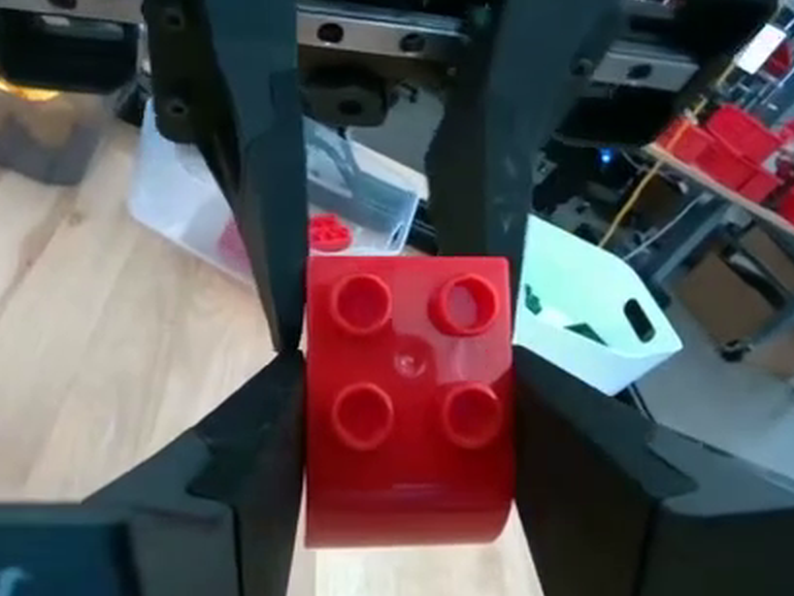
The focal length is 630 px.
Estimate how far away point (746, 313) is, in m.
3.131
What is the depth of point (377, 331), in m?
0.092
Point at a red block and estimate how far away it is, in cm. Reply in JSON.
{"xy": [410, 313], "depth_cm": 9.5}
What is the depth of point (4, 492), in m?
0.253
